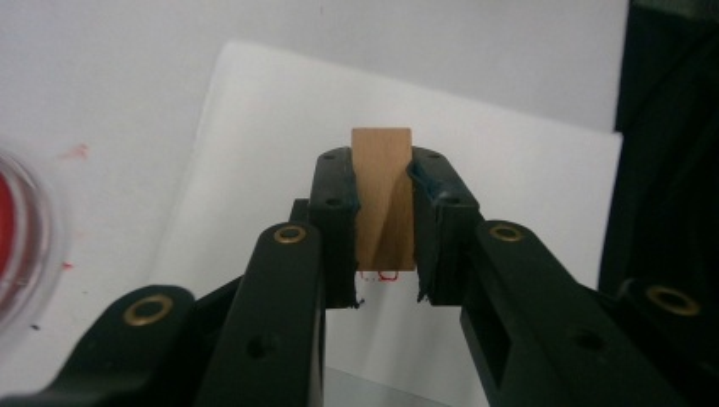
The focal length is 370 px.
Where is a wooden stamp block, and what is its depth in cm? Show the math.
Position in the image: (382, 195)
Edges: (381, 127), (385, 269)
Size in pixels = sqrt((385 - 381)**2 + (269 - 127)**2) = 142 px
Physical size ~ 4.0 cm
Depth = focal length * physical size / size in pixels = 370 * 4.0 / 142 = 10.4 cm
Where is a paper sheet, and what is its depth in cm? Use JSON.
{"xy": [255, 170], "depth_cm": 13.6}
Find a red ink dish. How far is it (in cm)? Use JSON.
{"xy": [21, 246], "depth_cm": 12.2}
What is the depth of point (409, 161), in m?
0.102
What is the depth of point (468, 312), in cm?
8.2
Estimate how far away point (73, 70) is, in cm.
14.8
